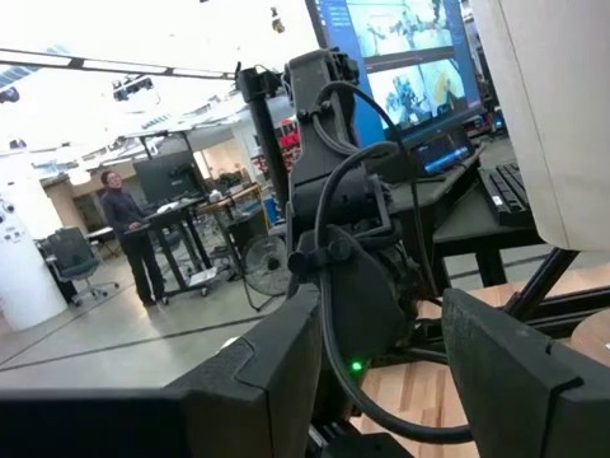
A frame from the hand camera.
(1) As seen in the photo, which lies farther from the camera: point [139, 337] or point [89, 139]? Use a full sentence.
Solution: Ranking point [139, 337] and point [89, 139] by depth, the farther comes out as point [89, 139].
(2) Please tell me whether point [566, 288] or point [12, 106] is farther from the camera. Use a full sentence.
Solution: Seen from the camera, of point [566, 288] and point [12, 106] the further one is point [12, 106].
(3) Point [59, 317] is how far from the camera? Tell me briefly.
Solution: The camera sees point [59, 317] at a depth of 5.37 m.
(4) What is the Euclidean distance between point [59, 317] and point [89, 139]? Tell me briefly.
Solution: distance from point [59, 317] to point [89, 139] is roughly 2.24 m
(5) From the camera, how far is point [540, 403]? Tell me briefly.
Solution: The depth at point [540, 403] is 0.06 m.
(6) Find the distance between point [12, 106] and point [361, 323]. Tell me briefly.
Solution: Between point [12, 106] and point [361, 323], the distance is 6.11 m.
